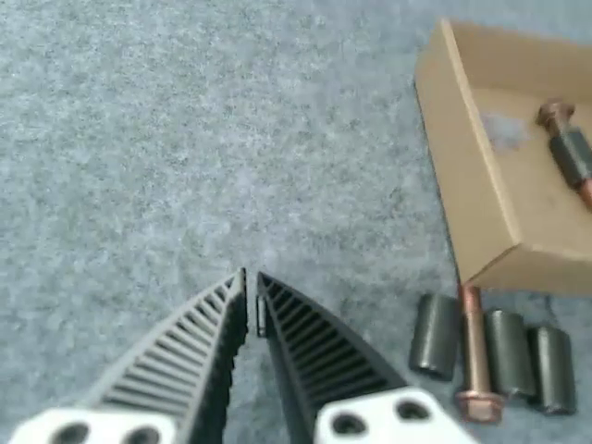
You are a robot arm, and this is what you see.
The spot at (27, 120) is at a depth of 19.4 centimeters.
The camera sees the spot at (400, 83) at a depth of 25.2 centimeters.
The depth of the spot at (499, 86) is 26.2 centimeters.
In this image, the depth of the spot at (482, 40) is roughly 23.6 centimeters.
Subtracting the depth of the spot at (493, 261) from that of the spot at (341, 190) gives 4.3 centimeters.
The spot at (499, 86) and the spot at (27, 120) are 26.2 centimeters apart.
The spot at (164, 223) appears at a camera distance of 18.0 centimeters.
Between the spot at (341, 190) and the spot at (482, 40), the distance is 12.3 centimeters.
